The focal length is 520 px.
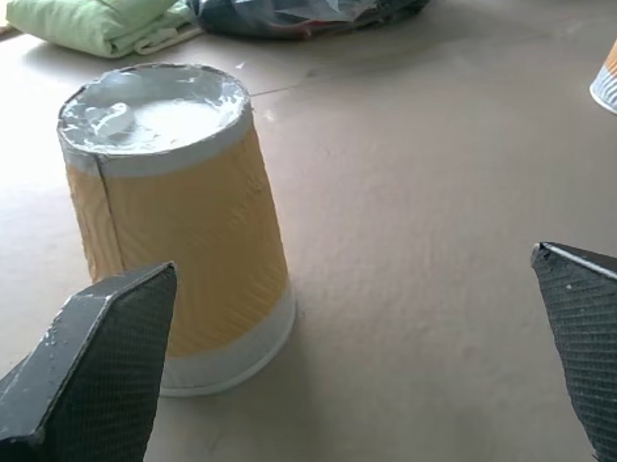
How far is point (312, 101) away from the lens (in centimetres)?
31.3

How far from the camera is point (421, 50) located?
0.375m

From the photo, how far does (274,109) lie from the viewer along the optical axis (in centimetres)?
30.5

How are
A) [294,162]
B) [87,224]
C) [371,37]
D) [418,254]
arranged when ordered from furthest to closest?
[371,37] > [294,162] > [418,254] > [87,224]

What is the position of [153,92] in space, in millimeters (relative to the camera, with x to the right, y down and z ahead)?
(-44, -39, 147)

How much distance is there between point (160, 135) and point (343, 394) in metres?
0.090

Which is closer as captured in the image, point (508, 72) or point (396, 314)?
point (396, 314)

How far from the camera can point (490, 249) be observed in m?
0.205

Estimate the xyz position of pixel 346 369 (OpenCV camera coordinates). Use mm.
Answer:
(12, 43, 160)

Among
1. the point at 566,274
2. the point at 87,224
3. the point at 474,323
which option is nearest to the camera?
the point at 566,274

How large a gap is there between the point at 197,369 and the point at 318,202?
102 mm

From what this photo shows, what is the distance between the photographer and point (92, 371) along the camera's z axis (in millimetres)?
66

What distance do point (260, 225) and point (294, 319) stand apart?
0.144 ft

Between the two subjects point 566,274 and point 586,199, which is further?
point 586,199

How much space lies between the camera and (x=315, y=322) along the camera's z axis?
17.5 cm

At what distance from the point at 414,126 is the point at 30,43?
1.009 feet

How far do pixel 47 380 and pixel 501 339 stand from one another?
144mm

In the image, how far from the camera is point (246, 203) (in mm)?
140

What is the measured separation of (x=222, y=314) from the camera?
148 mm

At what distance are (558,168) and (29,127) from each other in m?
0.282

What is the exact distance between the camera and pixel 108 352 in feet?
0.231

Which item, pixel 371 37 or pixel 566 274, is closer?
pixel 566 274

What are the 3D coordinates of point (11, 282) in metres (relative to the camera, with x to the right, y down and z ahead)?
(-0.111, 0.019, 0.192)
